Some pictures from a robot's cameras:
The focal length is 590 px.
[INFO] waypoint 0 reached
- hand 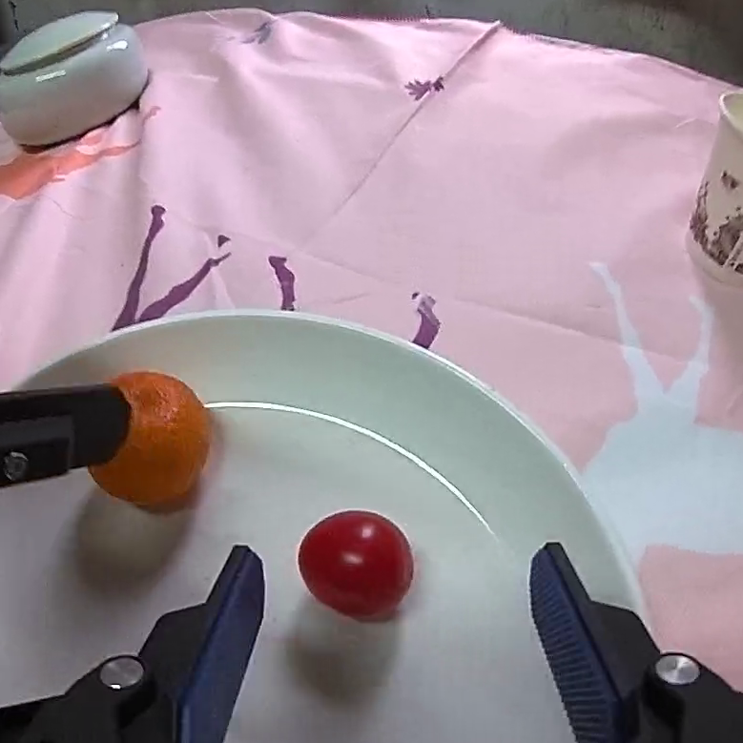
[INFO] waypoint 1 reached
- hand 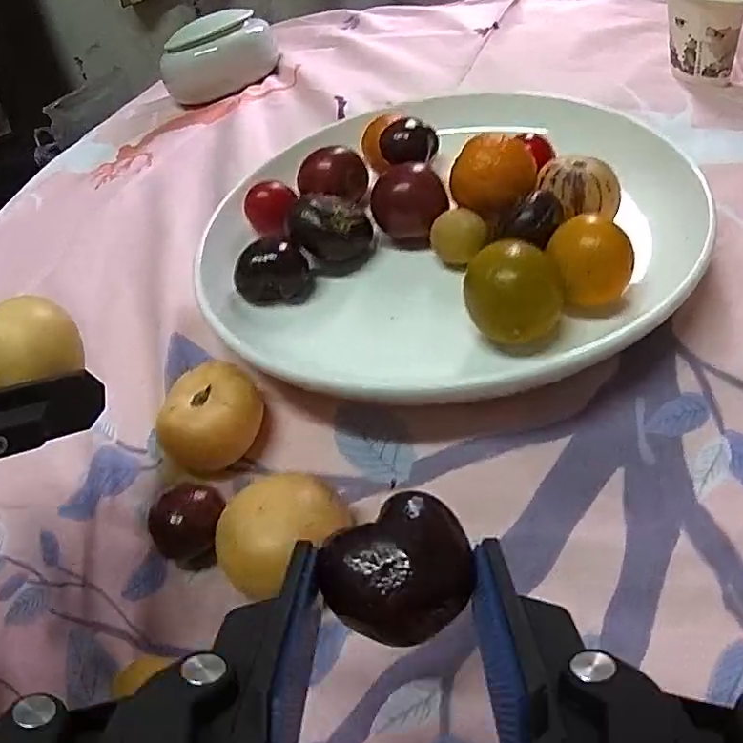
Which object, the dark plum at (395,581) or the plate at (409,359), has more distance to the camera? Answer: plate
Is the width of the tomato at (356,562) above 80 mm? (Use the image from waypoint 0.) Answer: No.
